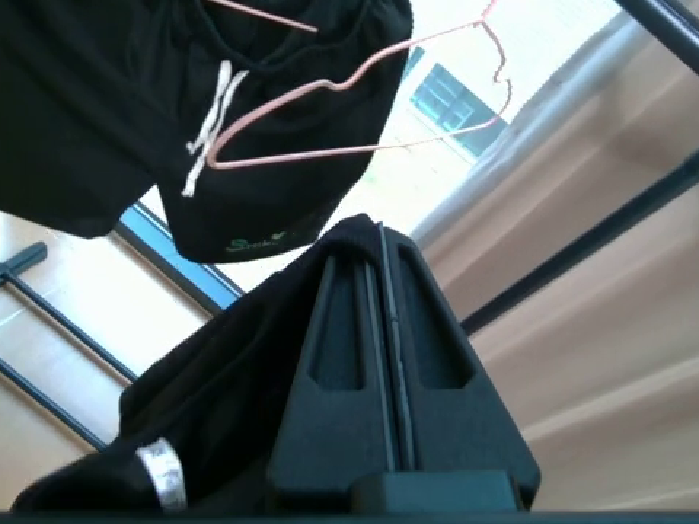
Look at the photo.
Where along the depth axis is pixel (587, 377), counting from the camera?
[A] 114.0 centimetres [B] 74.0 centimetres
[B]
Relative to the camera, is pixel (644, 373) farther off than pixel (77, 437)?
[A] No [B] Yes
[A]
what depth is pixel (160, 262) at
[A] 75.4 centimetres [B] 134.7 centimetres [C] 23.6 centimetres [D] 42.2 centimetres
[B]
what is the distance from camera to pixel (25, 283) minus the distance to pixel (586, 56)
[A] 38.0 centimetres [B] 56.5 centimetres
[B]
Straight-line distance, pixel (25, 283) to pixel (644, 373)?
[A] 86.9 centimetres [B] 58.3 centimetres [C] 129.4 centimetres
[C]
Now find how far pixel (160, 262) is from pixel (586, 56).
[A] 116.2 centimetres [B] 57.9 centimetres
[A]
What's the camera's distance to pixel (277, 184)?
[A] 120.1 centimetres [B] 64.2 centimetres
[B]
